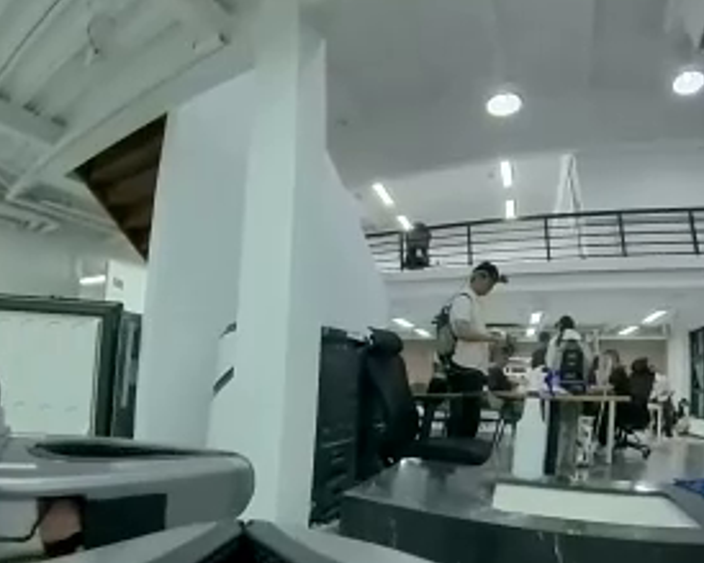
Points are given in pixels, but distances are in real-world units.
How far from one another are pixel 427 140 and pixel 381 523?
739.2 cm

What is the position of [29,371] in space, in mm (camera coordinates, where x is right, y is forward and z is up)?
(-630, 581, -162)

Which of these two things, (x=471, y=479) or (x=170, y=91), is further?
(x=170, y=91)

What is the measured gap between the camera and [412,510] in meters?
0.641

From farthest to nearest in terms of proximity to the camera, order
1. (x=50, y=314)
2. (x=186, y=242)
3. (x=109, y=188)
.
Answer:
1. (x=109, y=188)
2. (x=186, y=242)
3. (x=50, y=314)

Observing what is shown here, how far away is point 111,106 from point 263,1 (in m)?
1.115

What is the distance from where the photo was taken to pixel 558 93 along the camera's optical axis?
6.191 metres

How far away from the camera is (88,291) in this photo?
3758mm

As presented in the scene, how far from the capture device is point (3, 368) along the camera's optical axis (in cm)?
56.4

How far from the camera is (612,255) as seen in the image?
565.3 centimetres

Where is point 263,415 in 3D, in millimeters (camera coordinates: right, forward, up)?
(-264, 1120, -410)

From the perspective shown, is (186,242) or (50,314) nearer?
(50,314)

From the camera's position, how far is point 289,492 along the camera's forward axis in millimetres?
1082

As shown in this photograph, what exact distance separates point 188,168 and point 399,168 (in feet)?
19.814

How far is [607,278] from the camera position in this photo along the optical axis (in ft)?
18.405

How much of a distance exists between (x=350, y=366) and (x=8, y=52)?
8.705 ft

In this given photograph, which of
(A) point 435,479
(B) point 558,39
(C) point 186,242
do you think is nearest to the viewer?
(A) point 435,479

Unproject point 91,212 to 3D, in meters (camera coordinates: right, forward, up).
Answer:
(-2.628, 3.435, 0.811)

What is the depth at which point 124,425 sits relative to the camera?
1619 mm

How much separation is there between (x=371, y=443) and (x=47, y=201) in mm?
3595

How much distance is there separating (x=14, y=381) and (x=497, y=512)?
98.5 centimetres

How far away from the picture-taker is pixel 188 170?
1982 millimetres

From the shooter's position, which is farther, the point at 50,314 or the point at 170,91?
the point at 170,91
